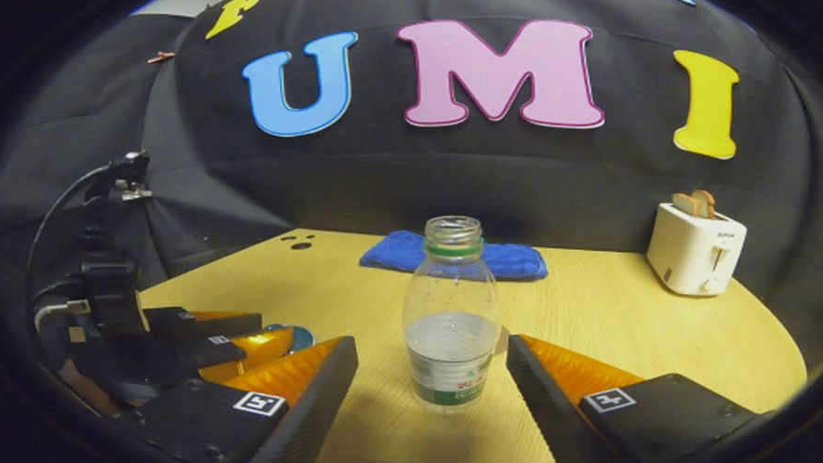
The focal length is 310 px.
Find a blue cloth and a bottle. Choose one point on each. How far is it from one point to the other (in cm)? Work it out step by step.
Blue cloth: at (528, 266), depth ≈ 52.6 cm
Bottle: at (450, 303), depth ≈ 19.9 cm
Offset in the image plane ≈ 17.3 cm
Depth offset = 52.6 - 19.9 = 32.7 cm
Straight-line distance = √(offset in the image plane² + depth offset²) = √(17.3² + 32.7²) = 37.0 cm
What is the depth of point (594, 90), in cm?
45.1
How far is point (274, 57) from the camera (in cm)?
55.5
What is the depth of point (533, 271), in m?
0.519
